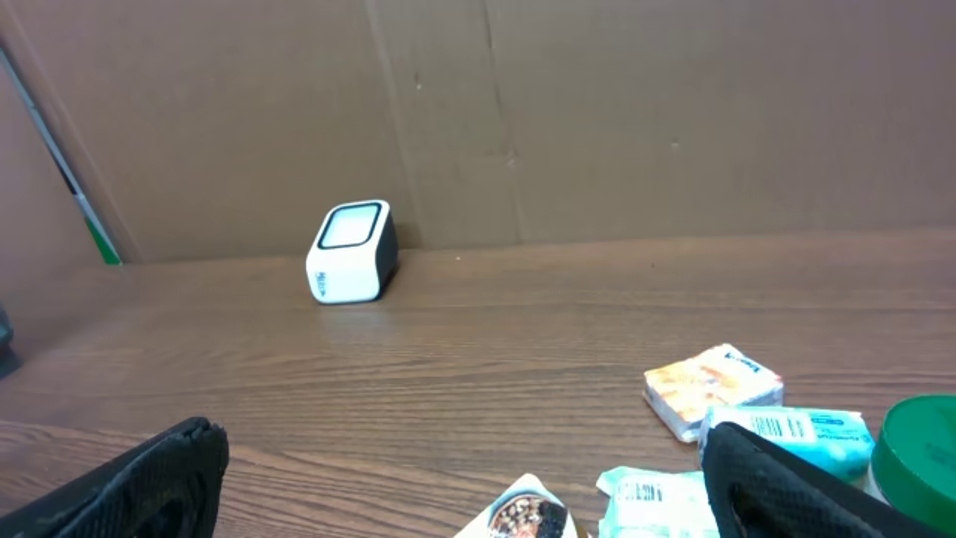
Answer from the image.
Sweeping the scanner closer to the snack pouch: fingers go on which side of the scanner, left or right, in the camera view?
Left.

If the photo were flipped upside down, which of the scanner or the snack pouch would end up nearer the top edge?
The snack pouch.

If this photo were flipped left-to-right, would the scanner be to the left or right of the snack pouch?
Right.

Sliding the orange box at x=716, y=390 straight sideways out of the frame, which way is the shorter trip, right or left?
Right.

